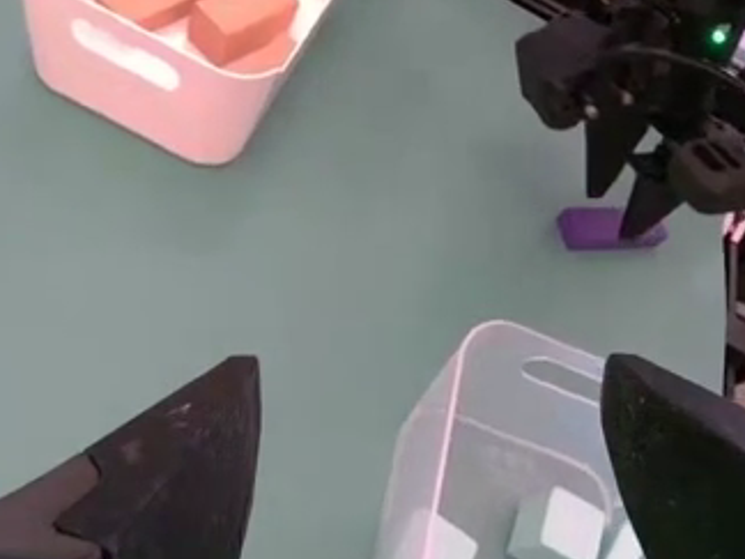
Work out how far left or right the purple block seen at column 589, row 226 is from the claw.
a: left: 5.2 in
b: right: 5.2 in
b: right: 5.2 in
Approach-axis distance from fingertips to the purple block seen at column 589, row 226, please.
a: 14.1 in
b: 35.2 in
c: 22.3 in
a: 14.1 in
